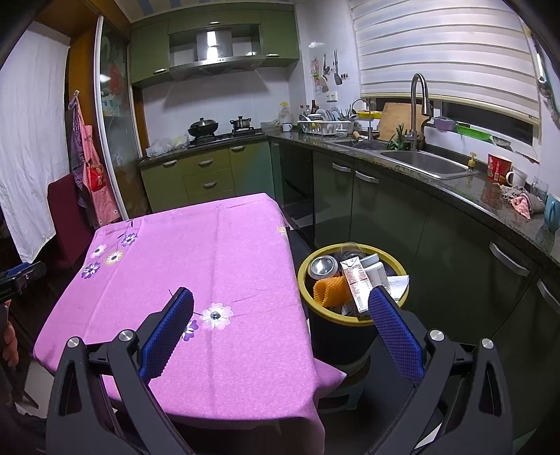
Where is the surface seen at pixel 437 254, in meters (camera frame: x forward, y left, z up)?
(0.539, -0.499, -0.076)

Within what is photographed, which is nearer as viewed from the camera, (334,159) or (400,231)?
(400,231)

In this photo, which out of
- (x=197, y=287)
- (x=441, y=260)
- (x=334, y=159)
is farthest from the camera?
(x=334, y=159)

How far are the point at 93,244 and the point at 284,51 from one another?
237.2 cm

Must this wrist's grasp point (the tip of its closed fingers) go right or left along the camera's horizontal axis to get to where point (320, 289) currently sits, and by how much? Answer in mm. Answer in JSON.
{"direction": "right", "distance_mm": 76}

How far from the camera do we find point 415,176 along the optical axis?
0.569 metres

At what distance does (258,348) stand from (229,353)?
0.041 m

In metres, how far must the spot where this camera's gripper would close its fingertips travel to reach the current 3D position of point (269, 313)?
0.196

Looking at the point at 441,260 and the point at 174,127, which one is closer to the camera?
the point at 441,260

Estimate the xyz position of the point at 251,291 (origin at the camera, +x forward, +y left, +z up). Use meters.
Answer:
(0.347, 0.045, -0.101)

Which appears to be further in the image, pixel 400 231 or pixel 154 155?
pixel 154 155

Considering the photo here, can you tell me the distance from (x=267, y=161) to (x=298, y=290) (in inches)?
74.33

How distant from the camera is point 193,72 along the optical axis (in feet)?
5.413

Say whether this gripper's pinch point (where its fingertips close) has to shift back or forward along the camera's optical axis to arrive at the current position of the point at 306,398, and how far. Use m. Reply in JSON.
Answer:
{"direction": "forward", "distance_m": 0.057}

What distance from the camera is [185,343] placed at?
26.1cm

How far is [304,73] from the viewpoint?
183.5 cm

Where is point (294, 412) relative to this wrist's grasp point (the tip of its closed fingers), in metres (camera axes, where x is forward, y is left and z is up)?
(0.043, -0.016, -0.161)

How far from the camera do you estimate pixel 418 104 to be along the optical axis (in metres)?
0.911

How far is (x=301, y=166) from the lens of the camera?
1.420 meters

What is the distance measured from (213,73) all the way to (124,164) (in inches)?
54.56

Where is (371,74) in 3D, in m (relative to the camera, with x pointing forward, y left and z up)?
(1.226, -0.724, 1.215)

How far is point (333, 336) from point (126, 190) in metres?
1.743

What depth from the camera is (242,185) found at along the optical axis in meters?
2.090

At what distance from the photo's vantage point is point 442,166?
68.5cm

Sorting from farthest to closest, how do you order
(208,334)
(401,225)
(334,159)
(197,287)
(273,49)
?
(273,49)
(334,159)
(401,225)
(197,287)
(208,334)

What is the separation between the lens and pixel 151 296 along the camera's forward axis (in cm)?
34.4

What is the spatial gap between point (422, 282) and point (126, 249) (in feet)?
3.118
